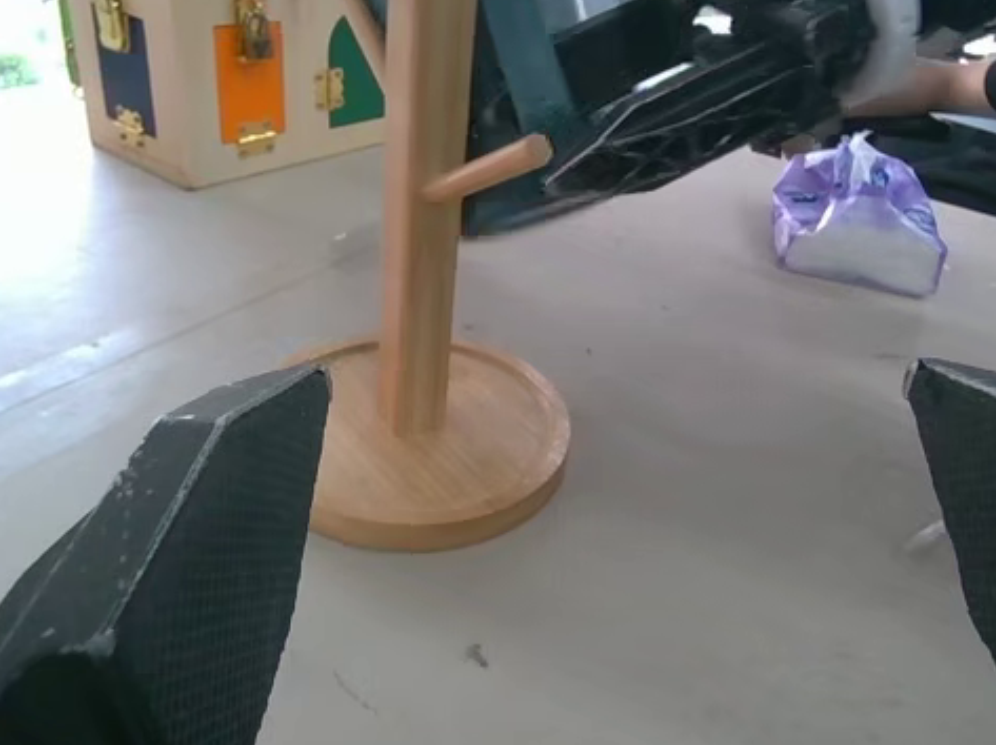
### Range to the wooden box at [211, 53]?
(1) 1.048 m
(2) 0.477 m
2

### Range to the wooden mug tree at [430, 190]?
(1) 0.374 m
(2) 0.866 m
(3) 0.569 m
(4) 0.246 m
4

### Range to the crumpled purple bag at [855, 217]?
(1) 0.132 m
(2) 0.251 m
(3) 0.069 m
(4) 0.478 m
4

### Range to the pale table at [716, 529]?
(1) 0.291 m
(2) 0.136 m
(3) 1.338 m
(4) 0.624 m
1

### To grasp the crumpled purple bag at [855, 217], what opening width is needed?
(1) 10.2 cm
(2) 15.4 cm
1

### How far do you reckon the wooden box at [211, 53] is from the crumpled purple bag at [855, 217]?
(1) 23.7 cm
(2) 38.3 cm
2

